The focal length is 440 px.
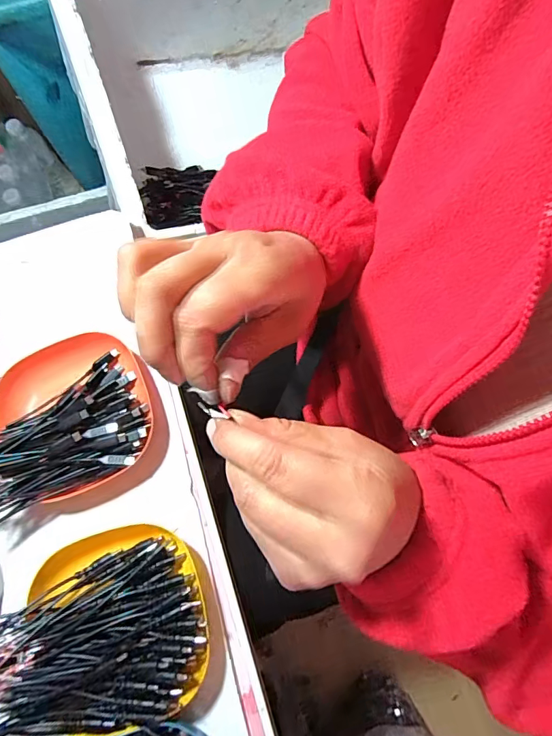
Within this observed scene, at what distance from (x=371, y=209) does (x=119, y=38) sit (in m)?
0.57

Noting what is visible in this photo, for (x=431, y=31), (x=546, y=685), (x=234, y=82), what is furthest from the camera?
(x=234, y=82)

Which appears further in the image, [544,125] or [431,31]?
[431,31]

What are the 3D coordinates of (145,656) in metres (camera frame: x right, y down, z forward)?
(-0.096, 0.209, 0.345)

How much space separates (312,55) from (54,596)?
468 millimetres

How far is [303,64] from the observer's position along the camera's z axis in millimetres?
309

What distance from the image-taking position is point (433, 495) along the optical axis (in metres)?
0.22

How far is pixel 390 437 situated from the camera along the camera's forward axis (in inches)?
12.79

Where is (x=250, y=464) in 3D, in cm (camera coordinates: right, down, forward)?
(-1.0, 3.9, 19.4)

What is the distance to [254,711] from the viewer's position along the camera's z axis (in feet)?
1.23

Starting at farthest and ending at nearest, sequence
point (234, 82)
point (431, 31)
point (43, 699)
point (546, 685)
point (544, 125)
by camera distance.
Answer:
point (234, 82) → point (43, 699) → point (546, 685) → point (431, 31) → point (544, 125)

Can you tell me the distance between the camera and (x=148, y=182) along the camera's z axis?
2.094 feet

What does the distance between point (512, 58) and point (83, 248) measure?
444 mm

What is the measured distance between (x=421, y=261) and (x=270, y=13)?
2.018 feet

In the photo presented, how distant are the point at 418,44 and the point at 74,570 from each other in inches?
17.56

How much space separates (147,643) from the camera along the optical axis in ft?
1.16

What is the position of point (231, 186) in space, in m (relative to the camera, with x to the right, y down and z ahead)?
(-0.028, -0.118, 0.267)

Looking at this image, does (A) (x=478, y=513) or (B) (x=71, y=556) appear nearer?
(A) (x=478, y=513)

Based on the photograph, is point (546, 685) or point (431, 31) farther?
point (546, 685)

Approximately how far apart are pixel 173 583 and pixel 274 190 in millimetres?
319

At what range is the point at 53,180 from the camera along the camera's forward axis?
967mm

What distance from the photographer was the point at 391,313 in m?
0.27

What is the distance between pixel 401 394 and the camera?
0.870 ft
